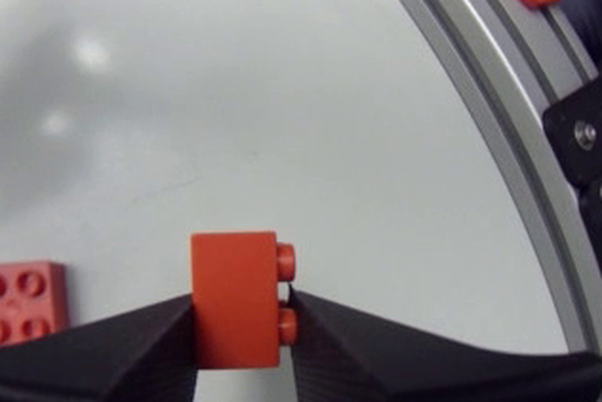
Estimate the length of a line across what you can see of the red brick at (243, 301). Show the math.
True size ≈ 3.6 cm
Opposite edges: (241, 231), (245, 368)
Size in the image = √((245 − 241)² + (368 − 231)²) = 137 px
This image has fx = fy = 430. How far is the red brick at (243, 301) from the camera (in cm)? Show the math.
Distance = focal length × true size / size in the image = 430 × 3.6 / 137 = 11.3 cm
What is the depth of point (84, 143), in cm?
16.8
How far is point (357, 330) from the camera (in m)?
0.075
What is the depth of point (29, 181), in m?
0.161
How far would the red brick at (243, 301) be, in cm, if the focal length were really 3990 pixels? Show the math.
Distance = focal length × true size / size in the image = 3990 × 3.6 / 137 = 104.8 cm
